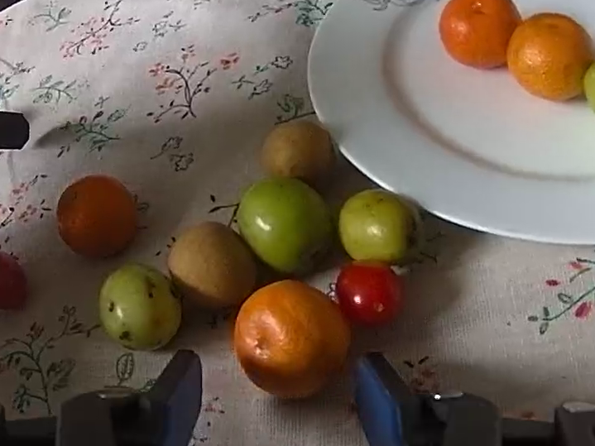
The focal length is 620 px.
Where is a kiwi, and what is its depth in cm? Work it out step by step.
Location: (210, 264)
Edges: (175, 285), (248, 248)
Size in pixels = sqrt((248 - 175)^2 + (285 - 248)^2) = 82 px
Real size: about 2.6 cm
Depth = focal length * real size / size in pixels = 620 * 2.6 / 82 = 19.7 cm
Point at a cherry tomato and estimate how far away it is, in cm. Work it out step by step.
Location: (367, 286)
Edges: (336, 294), (401, 294)
Size in pixels = 401 - 336 = 65 px
Real size: about 1.9 cm
Depth = focal length * real size / size in pixels = 620 * 1.9 / 65 = 18.1 cm
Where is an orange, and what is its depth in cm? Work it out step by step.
Location: (293, 338)
Edges: (251, 296), (329, 382)
Size in pixels = sqrt((329 - 251)^2 + (382 - 296)^2) = 116 px
Real size: about 3.2 cm
Depth = focal length * real size / size in pixels = 620 * 3.2 / 116 = 17.1 cm
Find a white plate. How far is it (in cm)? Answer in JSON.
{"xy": [445, 133], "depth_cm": 22.1}
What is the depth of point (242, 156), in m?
0.25
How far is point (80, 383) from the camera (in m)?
0.20
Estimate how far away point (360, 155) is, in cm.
21.0
